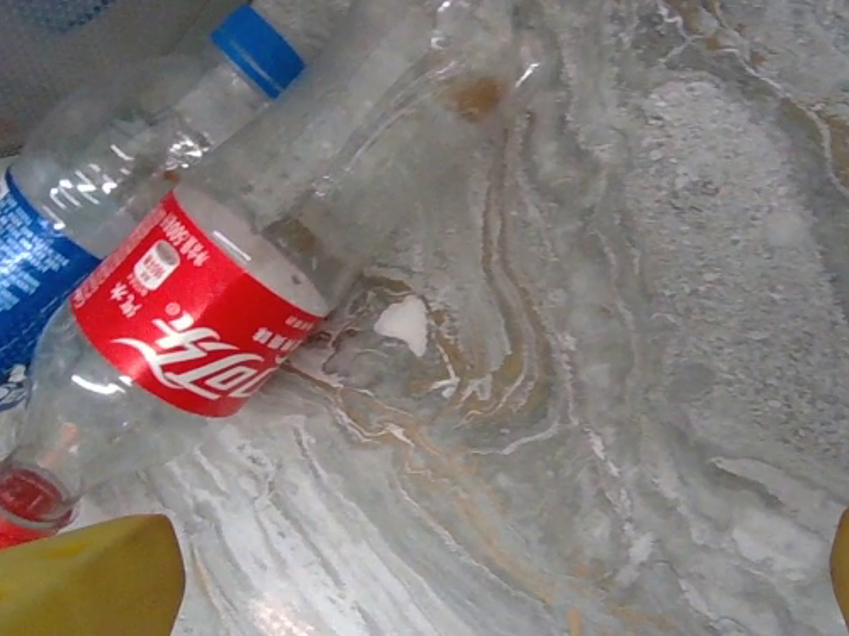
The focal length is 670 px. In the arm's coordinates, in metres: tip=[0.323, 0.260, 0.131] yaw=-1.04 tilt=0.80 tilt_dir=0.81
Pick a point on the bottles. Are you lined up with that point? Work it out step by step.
Bottles: pixel (196, 311)
Going straight down, the gripper lands at: (611, 525)
Error right in the image ≈ -0.105 m
Error up in the image ≈ 0.059 m
Image right, in the arm's axes = (cos(yaw), sin(yaw)) = (cos(-1.04), sin(-1.04)) = (0.506, -0.862)
Image up, in the arm's axes = (-sin(yaw), cos(yaw)) = (0.862, 0.506)
Move = error right · image right + error up · image up = -0.105 · (0.506, -0.862) + 0.059 · (0.862, 0.506) = (-0.002, 0.120) m
Target = tip + move = (0.323, 0.260) + (-0.002, 0.120) = (0.321, 0.380) m
Length of the move = √((-0.002)² + 0.120²) = 0.120 m
Lined up (within 0.02 m)? 0.120 ≥ 0.02, so no
